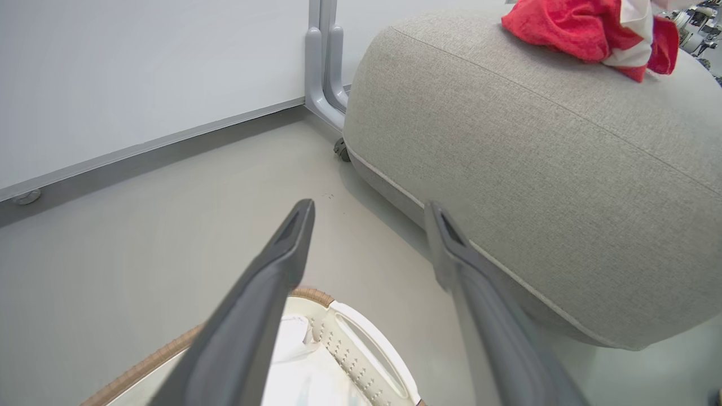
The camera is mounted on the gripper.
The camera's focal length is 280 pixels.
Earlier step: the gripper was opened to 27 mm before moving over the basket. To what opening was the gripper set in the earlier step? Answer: 27 mm
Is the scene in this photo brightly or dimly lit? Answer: The scene is brightly lit.
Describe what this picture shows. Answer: Two dark gripper fingers reach over a pale floor, with a light-coloured basket below, a grey upholstered seat holding red and white fabric to the right, and white panels on wheeled stands behind.
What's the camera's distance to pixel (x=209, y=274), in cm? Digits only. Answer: 42.2
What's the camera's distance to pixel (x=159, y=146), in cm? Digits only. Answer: 50.6
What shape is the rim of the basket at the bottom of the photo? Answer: Curved and rounded
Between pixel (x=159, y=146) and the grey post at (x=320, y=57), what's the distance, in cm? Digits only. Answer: 38.6
